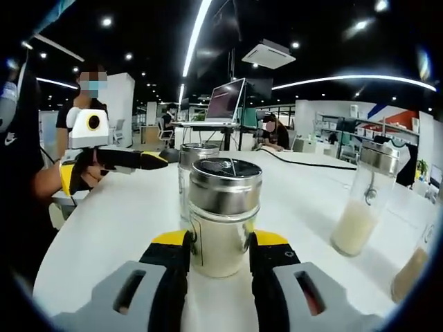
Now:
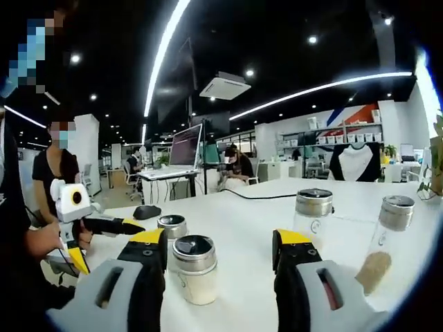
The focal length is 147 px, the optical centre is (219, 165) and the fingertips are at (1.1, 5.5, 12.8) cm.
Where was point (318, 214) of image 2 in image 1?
[386, 169]
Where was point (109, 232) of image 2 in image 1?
[123, 166]
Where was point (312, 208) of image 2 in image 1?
[379, 158]
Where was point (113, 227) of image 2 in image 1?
[129, 159]
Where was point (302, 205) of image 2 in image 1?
[368, 151]
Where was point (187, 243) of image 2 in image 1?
[218, 163]
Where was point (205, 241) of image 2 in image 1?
[251, 163]
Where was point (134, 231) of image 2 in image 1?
[154, 165]
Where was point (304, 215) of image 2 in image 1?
[368, 167]
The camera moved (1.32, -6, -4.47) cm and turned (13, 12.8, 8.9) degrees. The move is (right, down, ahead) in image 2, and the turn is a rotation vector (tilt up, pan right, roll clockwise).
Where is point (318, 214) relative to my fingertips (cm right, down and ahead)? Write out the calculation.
Same point in image 1: (386, 169)
Lens distortion: too large to triangulate
Depth by eye ≈ 14.0 cm
Right of the camera ≈ 11.9 cm
Down from the camera ≈ 5.9 cm
Offset = (right, down, depth) - fingertips = (11.9, 5.9, 14.0) - (1.1, 5.5, 12.8) = (10.8, 0.4, 1.2) cm
Between the fingers? no
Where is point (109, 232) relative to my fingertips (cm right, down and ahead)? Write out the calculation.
Same point in image 1: (123, 166)
Lens distortion: too large to triangulate
Depth by eye ≈ 19.9 cm
Right of the camera ≈ -21.3 cm
Down from the camera ≈ 12.8 cm
Offset = (right, down, depth) - fingertips = (-21.3, 12.8, 19.9) - (1.1, 5.5, 12.8) = (-22.4, 7.3, 7.1) cm
Between the fingers? no
